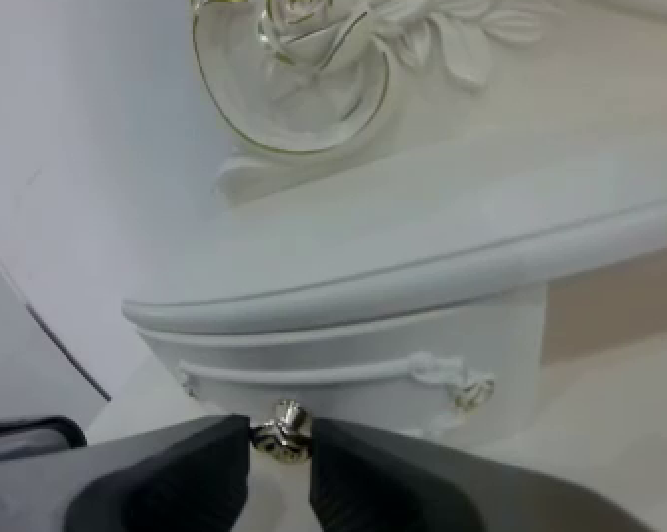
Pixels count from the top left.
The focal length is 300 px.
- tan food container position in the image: Can't see any tan food container
- the drawer at (340, 356) camera distance (cm): 10.5
